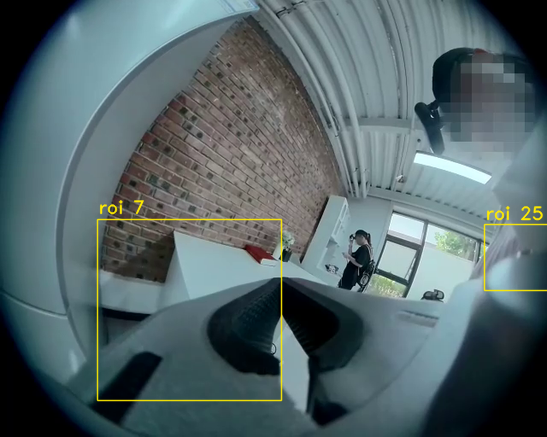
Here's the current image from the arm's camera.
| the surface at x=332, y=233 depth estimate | 5.9 ft |
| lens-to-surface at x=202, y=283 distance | 1.3 ft |
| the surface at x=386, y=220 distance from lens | 7.8 ft |
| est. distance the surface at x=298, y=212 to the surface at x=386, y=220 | 7.6 ft |
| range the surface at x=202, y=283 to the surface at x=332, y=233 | 5.8 ft |
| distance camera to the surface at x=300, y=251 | 6.2 ft |
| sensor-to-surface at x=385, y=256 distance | 7.8 ft |
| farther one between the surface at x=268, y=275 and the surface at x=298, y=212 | The surface at x=298, y=212 |
